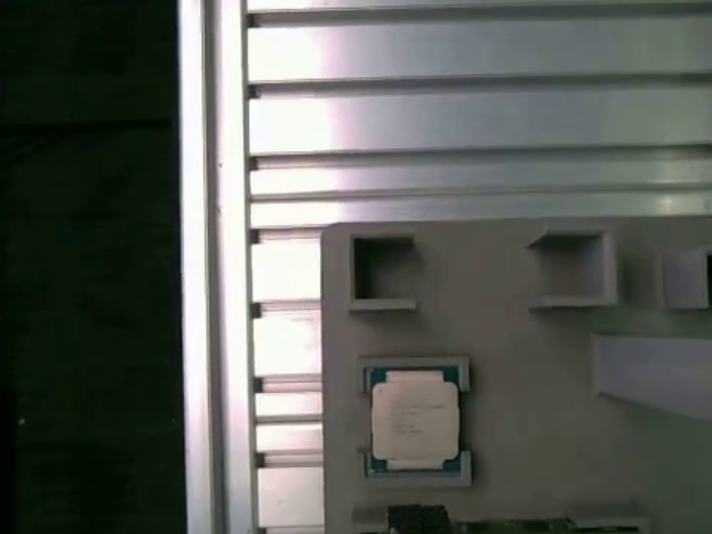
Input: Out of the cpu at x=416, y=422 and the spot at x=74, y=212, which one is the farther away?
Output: the spot at x=74, y=212
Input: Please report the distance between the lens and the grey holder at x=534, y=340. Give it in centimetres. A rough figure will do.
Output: 30 centimetres
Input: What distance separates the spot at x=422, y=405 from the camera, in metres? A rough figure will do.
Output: 0.29 metres
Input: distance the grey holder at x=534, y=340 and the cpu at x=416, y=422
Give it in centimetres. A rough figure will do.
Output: 8 centimetres
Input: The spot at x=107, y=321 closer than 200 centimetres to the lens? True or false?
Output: true
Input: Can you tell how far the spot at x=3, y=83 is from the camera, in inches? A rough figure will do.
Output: 48 inches
